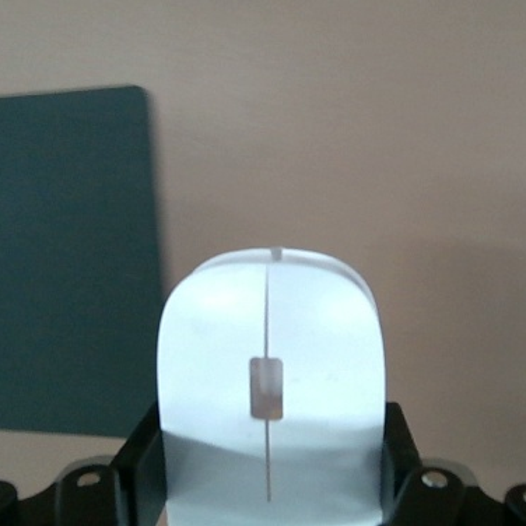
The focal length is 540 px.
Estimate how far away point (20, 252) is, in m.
0.325
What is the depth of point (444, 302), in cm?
28.2
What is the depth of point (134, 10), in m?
0.289
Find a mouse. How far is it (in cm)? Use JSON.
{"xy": [272, 364], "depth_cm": 13.3}
